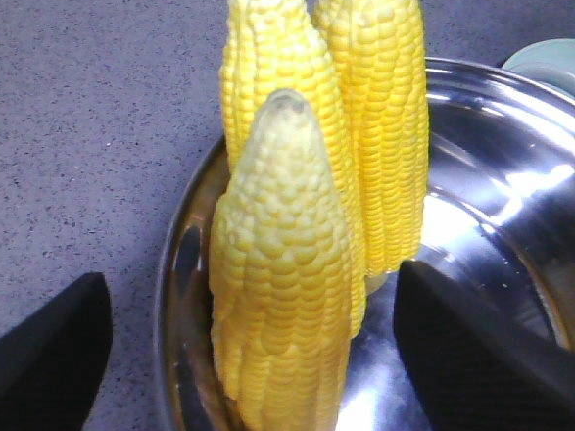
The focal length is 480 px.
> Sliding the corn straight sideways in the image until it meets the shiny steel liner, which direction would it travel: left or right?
Right
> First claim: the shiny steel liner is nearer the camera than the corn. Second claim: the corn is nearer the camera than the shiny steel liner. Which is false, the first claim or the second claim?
The first claim
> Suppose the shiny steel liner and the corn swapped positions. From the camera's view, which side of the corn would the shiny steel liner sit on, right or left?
Left
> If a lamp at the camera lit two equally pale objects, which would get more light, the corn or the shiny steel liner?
The corn
